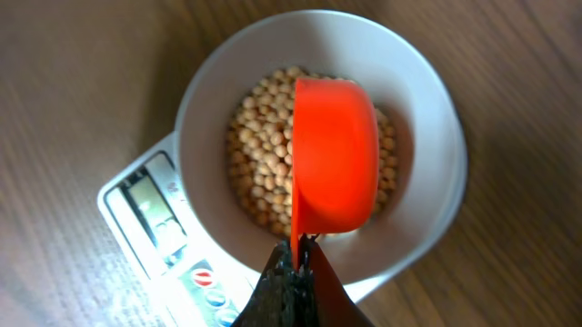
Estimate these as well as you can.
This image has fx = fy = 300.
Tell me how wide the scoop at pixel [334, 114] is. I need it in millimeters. Roughly 28 mm.
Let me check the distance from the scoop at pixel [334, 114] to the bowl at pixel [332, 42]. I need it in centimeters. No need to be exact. About 6 cm, straight-line.
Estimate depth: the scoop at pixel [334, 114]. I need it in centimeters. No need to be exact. It's 9 cm away.
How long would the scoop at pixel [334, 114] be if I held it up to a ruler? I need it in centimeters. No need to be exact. Looks like 5 cm.
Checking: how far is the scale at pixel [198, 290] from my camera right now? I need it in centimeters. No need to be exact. Depth: 18 cm.
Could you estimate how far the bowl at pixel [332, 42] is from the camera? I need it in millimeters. Close to 142 mm.
